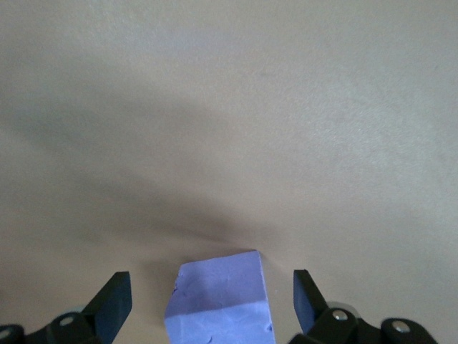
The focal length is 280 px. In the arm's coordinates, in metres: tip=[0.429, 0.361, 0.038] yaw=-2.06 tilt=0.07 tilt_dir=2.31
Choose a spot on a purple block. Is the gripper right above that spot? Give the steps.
Purple block: pixel (218, 300)
Going straight down, the gripper lands at: (217, 243)
Gap right in the image ≈ 0.003 m
Gap up in the image ≈ -0.011 m
Image right, in the arm's axes = (cos(yaw), sin(yaw)) = (cos(-2.06), sin(-2.06)) = (-0.470, -0.883)
Image up, in the arm's axes = (-sin(yaw), cos(yaw)) = (0.883, -0.470)
Move = gap right * image right + gap up * image up = 0.003 * (-0.470, -0.883) + (-0.011) * (0.883, -0.470) = (-0.011, 0.003) m
New position = tip + move = (0.429, 0.361) + (-0.011, 0.003) = (0.418, 0.364) m
Length of the move = sqrt((-0.011)^2 + 0.003^2) = 0.011 m
Lined up (within 0.02 m)? 0.011 < 0.02, so yes
